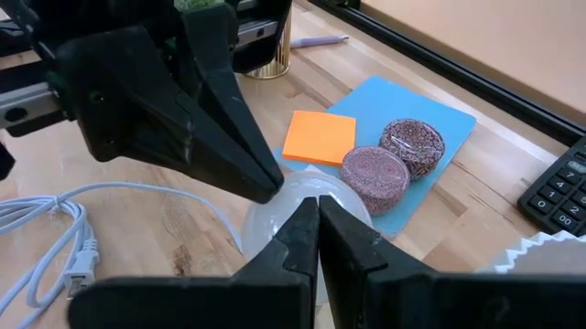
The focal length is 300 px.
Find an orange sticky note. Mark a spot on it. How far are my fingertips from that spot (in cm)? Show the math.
Where the fingertips would meet: pixel (321, 215), depth ≈ 10.9 cm
Orange sticky note: pixel (320, 137), depth ≈ 33.9 cm
Forward = object depth - fingertip depth = 33.9 - 10.9 = 23.0 cm
Right of the fingertips ≈ 2.1 cm
Down from the fingertips ≈ -5.0 cm
Total distance = √(forward² + right² + down²) = √(23.0² + 2.1² + (-5.0)²) = 23.6 cm
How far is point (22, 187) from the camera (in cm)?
29.8
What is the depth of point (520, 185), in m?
0.322
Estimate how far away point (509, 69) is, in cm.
45.7
